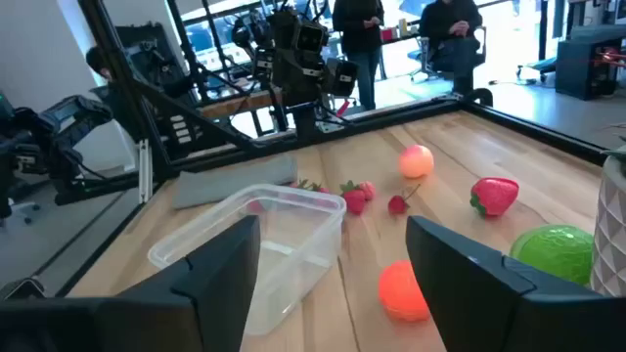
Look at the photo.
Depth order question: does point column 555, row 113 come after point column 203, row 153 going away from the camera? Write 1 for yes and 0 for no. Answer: 1
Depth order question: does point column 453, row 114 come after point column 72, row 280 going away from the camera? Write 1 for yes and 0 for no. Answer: 1
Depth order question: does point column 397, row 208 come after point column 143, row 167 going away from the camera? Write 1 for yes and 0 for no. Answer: 0
